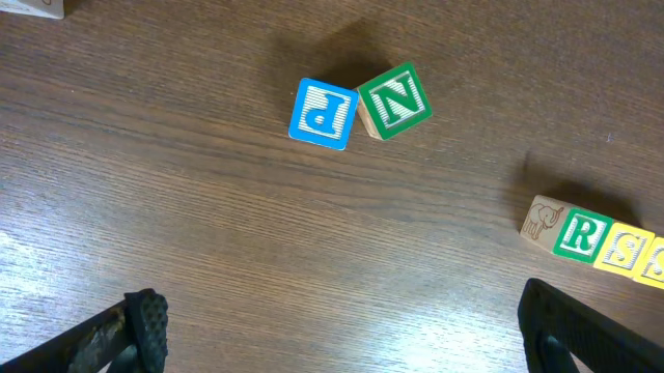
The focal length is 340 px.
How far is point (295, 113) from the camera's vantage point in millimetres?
167

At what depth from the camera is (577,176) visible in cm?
22.3

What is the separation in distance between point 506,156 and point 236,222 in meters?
0.176

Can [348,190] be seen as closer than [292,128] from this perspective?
No

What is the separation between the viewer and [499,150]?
0.701 ft

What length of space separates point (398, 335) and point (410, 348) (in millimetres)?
15

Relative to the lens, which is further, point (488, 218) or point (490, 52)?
point (488, 218)

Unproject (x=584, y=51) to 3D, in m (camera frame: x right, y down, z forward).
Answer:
(0.155, -0.084, 0.205)

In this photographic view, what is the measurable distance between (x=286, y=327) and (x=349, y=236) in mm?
76

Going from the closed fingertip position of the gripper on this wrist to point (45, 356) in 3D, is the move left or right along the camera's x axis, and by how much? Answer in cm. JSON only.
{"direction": "left", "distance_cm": 5.0}

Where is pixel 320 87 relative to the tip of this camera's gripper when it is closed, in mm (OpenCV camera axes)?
(-5, -83, 70)

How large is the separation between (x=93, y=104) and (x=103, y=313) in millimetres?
156

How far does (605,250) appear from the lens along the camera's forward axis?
0.202 meters

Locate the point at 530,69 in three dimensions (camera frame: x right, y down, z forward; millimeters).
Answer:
(121, -72, 205)

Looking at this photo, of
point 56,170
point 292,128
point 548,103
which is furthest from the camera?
point 548,103

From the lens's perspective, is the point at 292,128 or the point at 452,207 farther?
the point at 452,207

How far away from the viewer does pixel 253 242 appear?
8.31 inches

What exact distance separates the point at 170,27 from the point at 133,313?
0.160m

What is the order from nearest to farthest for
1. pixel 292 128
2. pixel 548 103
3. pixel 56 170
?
pixel 292 128 < pixel 56 170 < pixel 548 103

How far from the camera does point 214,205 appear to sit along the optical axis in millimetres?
203

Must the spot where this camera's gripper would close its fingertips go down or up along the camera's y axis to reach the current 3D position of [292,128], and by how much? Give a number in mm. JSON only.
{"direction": "up", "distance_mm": 63}

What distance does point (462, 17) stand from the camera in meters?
0.194

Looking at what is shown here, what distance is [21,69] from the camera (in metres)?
0.177

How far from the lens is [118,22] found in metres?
0.177

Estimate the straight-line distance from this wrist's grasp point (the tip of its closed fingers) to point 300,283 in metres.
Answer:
0.130

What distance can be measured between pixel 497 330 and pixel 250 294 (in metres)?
0.178

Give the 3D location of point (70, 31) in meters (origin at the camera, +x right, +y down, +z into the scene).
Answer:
(-0.138, -0.082, 0.176)
